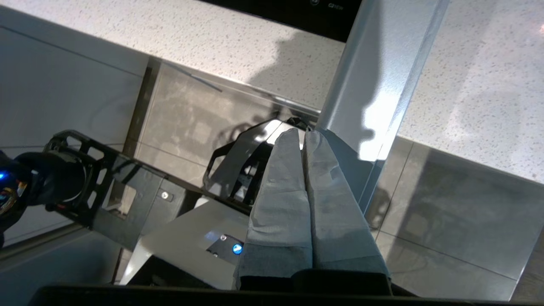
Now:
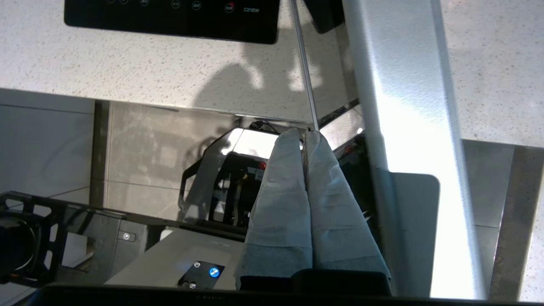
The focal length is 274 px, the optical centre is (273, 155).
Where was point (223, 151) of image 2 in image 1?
[257, 139]
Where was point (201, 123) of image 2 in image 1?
[239, 107]
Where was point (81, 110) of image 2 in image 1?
[134, 71]
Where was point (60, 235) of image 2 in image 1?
[107, 180]
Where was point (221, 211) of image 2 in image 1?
[241, 196]
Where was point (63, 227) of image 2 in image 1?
[111, 173]
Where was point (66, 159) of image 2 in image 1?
[110, 114]
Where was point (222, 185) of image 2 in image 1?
[248, 171]
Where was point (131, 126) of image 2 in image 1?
[173, 96]
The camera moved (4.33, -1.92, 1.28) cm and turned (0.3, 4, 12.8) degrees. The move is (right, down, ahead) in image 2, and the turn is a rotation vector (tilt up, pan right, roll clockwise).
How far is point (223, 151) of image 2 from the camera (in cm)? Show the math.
In image 1: (257, 139)
Lens distortion: small
With the camera's turn undone = (257, 139) rotated by (-0.3, -4, -12.8) degrees = (235, 146)
Shift in x = 235 − 223 = 12 px
Pixels from centre = 235 − 273 = -38 px
Depth = (focal length × move right − pixels from centre × move ahead) ÷ shift = (274 × 4.33 − (-38) × 1.28) ÷ 12 = (1186.42 − (-48.64)) ÷ 12 = 1235.06 ÷ 12 = 102.9 cm
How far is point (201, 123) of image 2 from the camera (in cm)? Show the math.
In image 1: (239, 107)
Lens distortion: small
With the camera's turn undone = (239, 107) rotated by (-0.3, -4, -12.8) degrees = (210, 119)
Shift in x = 210 − 201 = 9 px, too small to triangulate
Depth by eye ≈ 128.1 cm
